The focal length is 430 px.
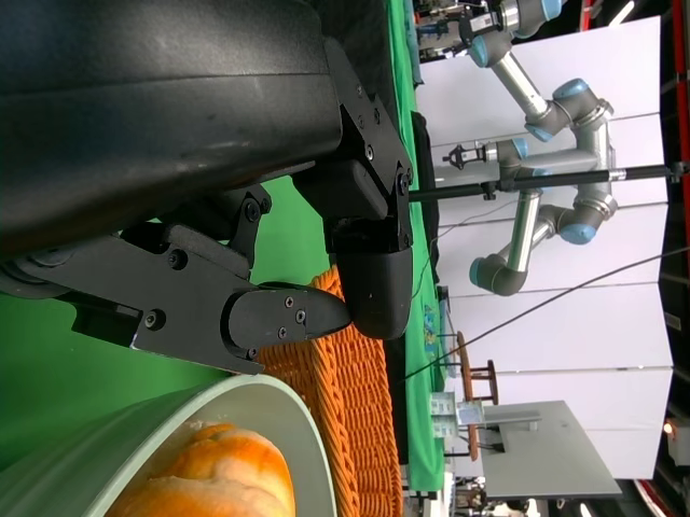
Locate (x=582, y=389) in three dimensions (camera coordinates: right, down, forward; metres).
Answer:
(1.122, 0.630, 2.034)

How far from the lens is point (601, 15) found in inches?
170.39

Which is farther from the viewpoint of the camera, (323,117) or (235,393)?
(235,393)

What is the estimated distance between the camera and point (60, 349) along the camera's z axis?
0.18 meters

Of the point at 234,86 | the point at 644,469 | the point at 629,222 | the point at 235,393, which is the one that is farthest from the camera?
the point at 644,469

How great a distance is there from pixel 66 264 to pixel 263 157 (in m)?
0.04

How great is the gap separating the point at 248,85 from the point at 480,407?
1023 mm

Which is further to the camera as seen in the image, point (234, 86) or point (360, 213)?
point (360, 213)

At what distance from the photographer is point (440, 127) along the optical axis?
6.492 ft

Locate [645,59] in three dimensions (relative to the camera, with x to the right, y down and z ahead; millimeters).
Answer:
(1215, -830, 1726)

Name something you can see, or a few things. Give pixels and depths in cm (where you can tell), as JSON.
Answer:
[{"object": "bun", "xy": [216, 478], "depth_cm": 12.2}, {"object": "table", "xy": [86, 377], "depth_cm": 19.2}, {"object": "basket", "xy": [345, 409]}]

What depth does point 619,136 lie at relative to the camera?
6.041 ft

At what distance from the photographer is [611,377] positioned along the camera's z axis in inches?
78.36

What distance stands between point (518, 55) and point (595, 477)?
5.370 ft

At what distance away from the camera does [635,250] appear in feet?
6.27

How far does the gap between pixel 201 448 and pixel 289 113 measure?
0.11 meters

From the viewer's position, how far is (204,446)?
133mm

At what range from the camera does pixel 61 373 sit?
0.591ft
